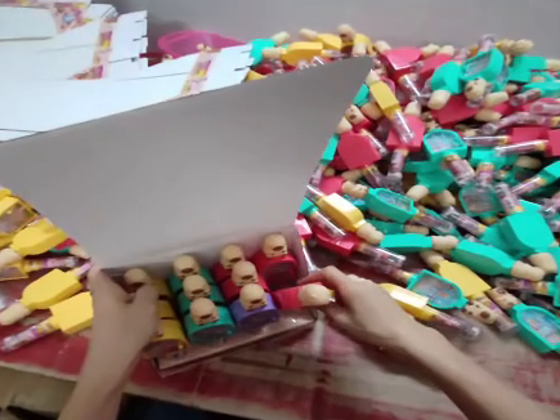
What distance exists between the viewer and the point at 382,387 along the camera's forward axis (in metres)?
0.500

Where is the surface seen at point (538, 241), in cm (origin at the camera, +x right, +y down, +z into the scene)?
(36.6, 5.9, 60.9)

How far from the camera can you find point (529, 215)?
0.640m

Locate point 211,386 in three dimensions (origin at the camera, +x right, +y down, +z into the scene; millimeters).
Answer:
(-86, 286, 488)

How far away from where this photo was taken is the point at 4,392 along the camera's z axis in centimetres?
67.6

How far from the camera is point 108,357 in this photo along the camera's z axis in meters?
0.311

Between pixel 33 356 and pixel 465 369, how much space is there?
1.669 ft

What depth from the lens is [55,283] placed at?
554mm

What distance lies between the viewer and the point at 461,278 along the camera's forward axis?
1.995 ft

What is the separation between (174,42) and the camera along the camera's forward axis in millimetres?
1066

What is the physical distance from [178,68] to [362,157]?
1.309 ft

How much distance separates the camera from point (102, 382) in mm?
301

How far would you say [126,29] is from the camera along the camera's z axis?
0.834 meters

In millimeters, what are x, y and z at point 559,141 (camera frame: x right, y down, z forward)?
(421, -137, 654)
